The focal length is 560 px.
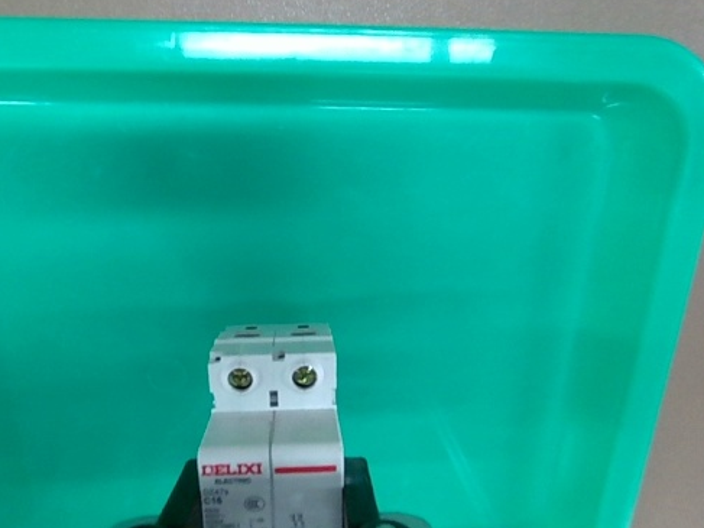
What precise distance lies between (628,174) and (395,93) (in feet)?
0.295

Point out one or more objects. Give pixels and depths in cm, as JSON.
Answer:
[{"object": "green tray", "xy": [657, 297], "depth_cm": 20.5}, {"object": "circuit breaker", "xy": [275, 456], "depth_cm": 13.5}]

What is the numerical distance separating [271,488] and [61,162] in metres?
0.137

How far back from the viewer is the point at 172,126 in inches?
7.66

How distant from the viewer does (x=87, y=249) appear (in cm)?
20.3

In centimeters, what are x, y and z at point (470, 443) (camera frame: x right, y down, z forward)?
(5.2, 8.0, 25.0)

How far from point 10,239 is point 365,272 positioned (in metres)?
0.133

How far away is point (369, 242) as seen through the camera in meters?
0.217

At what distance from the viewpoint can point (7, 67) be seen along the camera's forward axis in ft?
0.527

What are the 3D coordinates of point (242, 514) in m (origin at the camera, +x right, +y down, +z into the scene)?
(-0.027, 0.062, 0.134)

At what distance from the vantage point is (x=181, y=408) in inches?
8.94

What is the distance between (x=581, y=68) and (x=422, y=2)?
0.187 ft

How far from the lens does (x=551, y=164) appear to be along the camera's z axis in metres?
0.217

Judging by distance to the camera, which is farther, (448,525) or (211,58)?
(448,525)

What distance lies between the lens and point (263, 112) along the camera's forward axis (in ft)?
0.648

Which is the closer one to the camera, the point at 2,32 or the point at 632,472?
the point at 2,32

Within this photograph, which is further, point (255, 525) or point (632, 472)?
point (632, 472)

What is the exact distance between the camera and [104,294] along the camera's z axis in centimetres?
20.9
